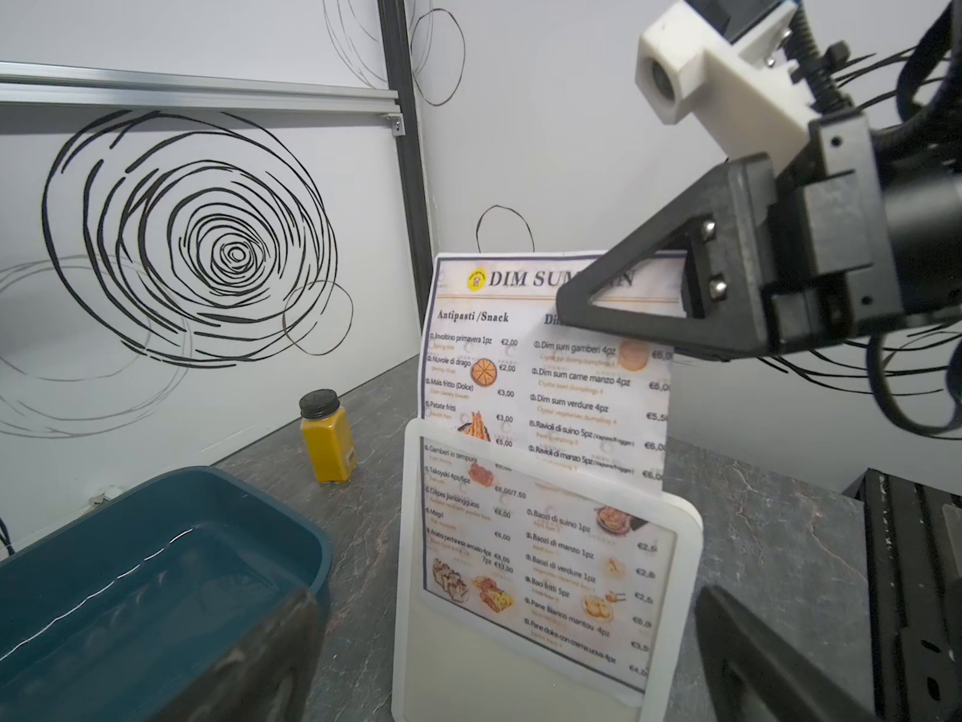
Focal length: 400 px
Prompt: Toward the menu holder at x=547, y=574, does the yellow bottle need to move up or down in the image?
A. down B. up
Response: A

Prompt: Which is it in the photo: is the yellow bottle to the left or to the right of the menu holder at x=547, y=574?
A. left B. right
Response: A

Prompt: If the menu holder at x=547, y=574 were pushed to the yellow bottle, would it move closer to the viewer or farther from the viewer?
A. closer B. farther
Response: B

